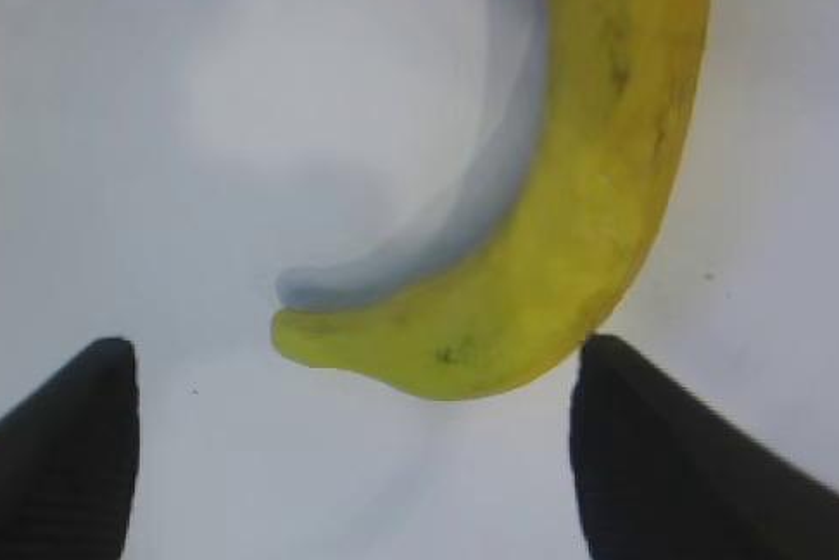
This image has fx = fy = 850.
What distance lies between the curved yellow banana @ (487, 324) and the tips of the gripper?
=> roughly 91 millimeters
